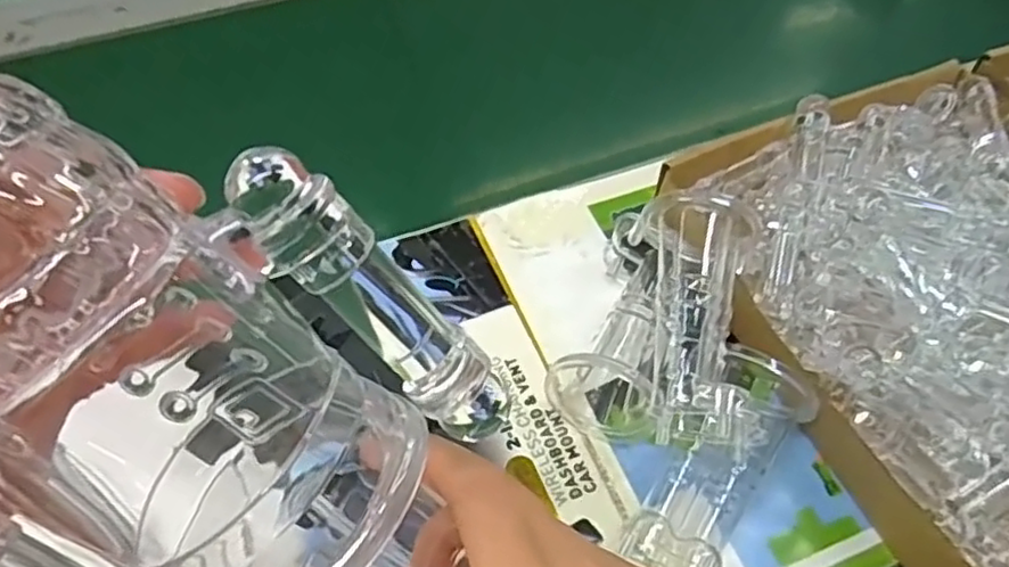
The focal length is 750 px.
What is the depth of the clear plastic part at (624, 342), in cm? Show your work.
Endpoints: (621, 215), (629, 443)
True size ≈ 13.9 cm
Size in pixels = sqrt((629 - 621)^2 + (443 - 215)^2) = 228 px
Depth = focal length * true size / size in pixels = 750 * 13.9 / 228 = 45.7 cm
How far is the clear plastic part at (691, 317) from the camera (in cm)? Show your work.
Endpoints: (697, 190), (667, 443)
True size ≈ 14.6 cm
Size in pixels = sqrt((697 - 667)^2 + (443 - 190)^2) = 255 px
Depth = focal length * true size / size in pixels = 750 * 14.6 / 255 = 42.9 cm
